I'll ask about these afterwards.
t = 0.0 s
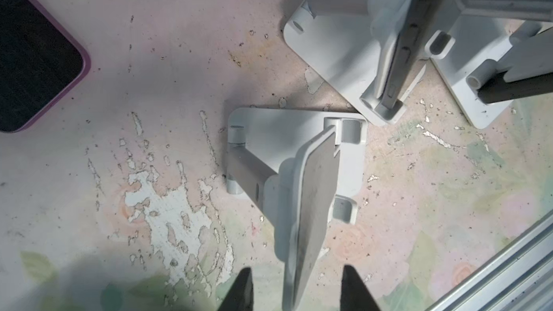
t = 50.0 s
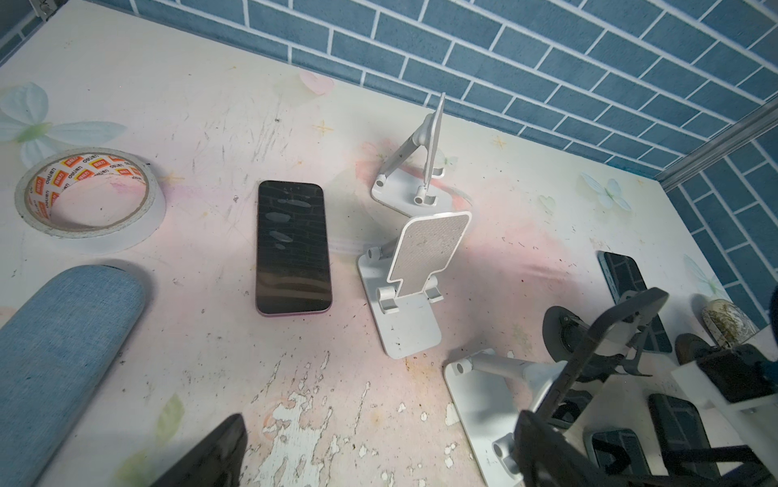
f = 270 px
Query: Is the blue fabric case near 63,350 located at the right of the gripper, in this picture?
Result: No.
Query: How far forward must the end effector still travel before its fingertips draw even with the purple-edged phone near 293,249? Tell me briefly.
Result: The purple-edged phone near 293,249: 203 mm.
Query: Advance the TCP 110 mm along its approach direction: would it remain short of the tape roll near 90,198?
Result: Yes.
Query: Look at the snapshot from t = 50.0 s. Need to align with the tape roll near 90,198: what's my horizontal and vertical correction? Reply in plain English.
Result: 268 mm to the left and 27 mm up to line up with the tape roll near 90,198.
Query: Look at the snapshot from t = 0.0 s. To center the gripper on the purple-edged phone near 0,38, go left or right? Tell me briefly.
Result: Left, judging by the image.
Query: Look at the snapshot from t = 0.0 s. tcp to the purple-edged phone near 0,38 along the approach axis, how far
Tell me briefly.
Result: About 108 mm along the axis.
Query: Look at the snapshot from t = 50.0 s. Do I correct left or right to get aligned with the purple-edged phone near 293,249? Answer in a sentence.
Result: For the purple-edged phone near 293,249, it's left.
